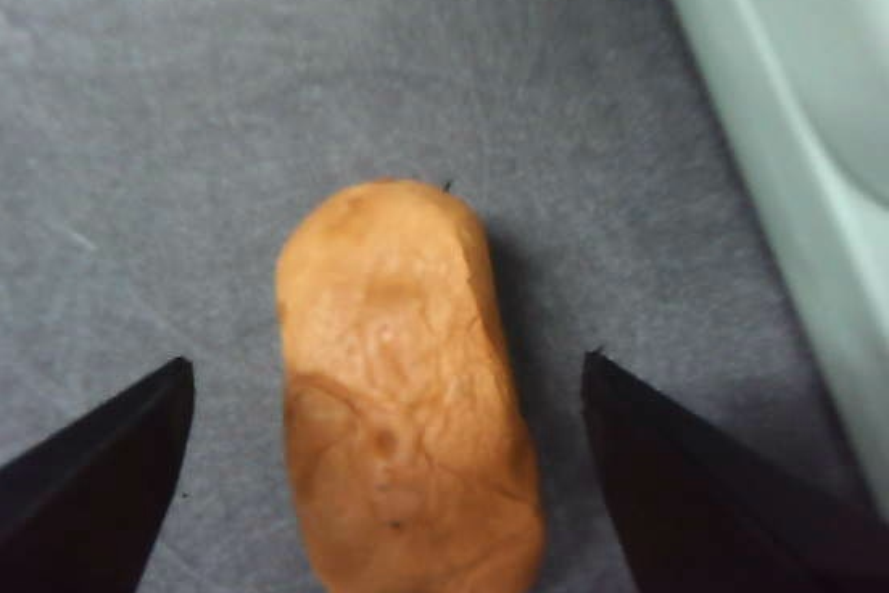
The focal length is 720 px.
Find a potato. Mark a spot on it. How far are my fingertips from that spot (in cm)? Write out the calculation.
Where the fingertips would meet: at (392, 379), depth ≈ 12.3 cm
Potato: at (414, 469), depth ≈ 13.5 cm
Forward = object depth - fingertip depth = 13.5 - 12.3 = 1.2 cm
Right of the fingertips ≈ 0.4 cm
Down from the fingertips ≈ 1.9 cm
Total distance = √(forward² + right² + down²) = √(1.2² + 0.4² + 1.9²) = 2.3 cm
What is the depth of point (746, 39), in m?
0.153
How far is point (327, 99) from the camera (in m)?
0.204
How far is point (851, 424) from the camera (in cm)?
15.3
